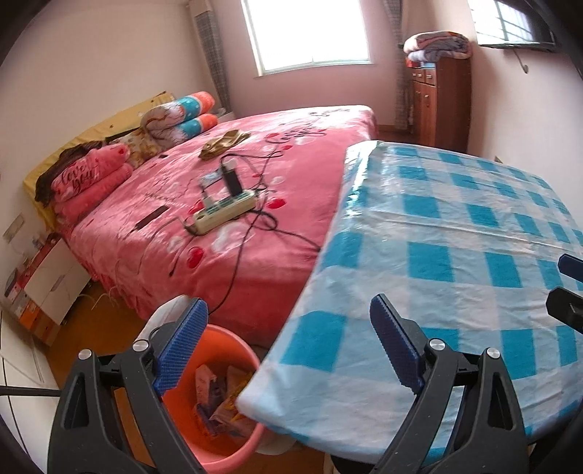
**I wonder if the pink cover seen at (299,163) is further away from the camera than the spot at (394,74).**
No

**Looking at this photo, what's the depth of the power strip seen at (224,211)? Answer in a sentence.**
The estimated depth of the power strip seen at (224,211) from the camera is 53.2 centimeters.

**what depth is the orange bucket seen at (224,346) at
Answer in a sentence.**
From the viewpoint of this photo, the orange bucket seen at (224,346) is 31.6 centimeters away.

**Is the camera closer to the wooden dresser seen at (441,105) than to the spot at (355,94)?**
Yes

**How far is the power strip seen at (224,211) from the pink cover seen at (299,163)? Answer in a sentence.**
Between the power strip seen at (224,211) and the pink cover seen at (299,163), the distance is 31.4 centimeters.

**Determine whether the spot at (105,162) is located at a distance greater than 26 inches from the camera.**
Yes

